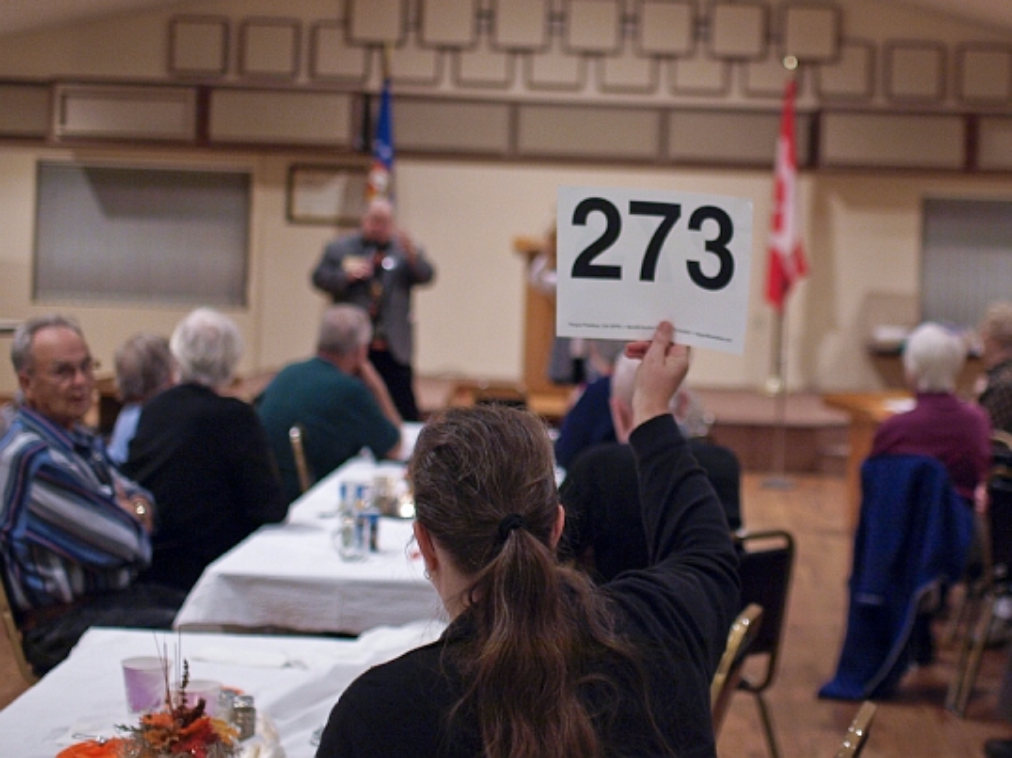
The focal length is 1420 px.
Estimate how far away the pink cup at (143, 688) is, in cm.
220.5
